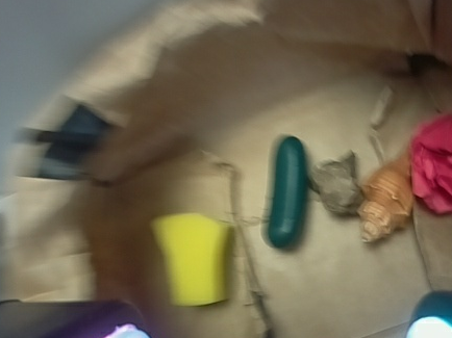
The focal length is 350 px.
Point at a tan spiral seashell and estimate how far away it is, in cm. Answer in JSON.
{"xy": [386, 201], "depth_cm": 19.8}
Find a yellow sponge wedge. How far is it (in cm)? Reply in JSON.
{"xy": [194, 257], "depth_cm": 20.1}
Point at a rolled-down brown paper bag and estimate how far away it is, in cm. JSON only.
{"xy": [211, 32], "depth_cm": 18.3}
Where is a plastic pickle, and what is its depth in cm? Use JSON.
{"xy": [286, 191], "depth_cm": 21.1}
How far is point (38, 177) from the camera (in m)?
0.138
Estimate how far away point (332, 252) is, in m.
0.220
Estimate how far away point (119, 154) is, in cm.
23.3
